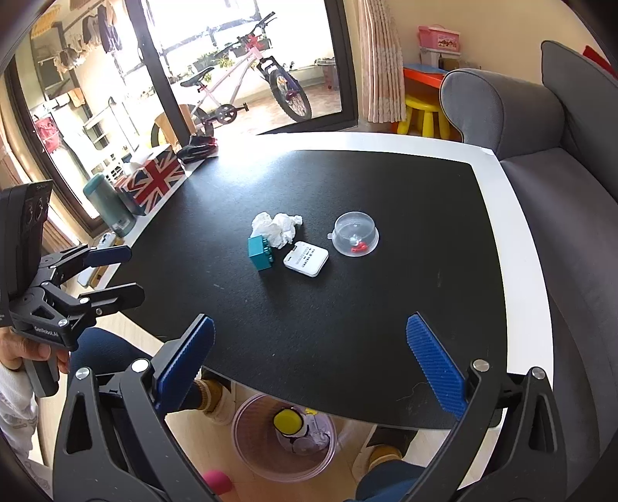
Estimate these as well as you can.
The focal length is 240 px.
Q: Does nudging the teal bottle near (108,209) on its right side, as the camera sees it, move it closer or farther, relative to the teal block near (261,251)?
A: farther
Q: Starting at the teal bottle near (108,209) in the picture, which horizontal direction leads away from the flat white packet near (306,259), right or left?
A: left
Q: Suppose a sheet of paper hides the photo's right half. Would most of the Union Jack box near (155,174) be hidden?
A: no
